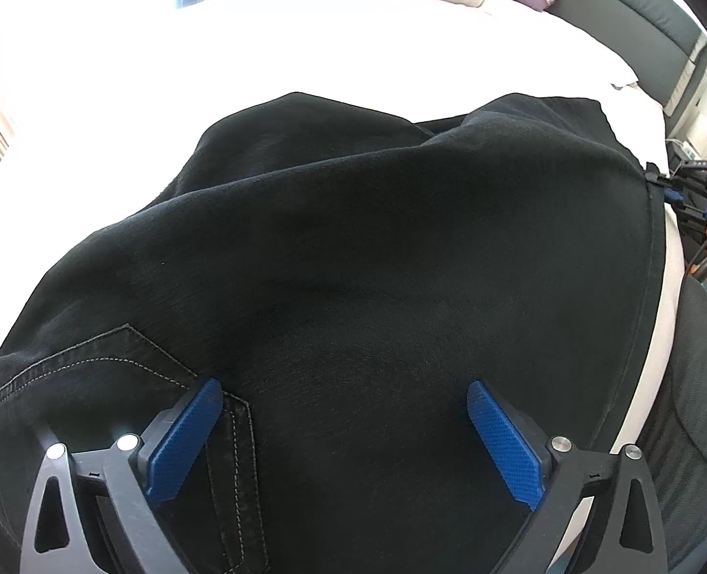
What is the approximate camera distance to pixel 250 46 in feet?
0.838

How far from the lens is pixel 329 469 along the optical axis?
0.094m

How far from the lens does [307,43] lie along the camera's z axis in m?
0.261

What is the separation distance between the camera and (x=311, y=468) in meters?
0.094

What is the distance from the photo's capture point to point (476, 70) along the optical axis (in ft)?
0.856

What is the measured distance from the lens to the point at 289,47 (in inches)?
10.06

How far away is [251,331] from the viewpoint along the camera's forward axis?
108mm
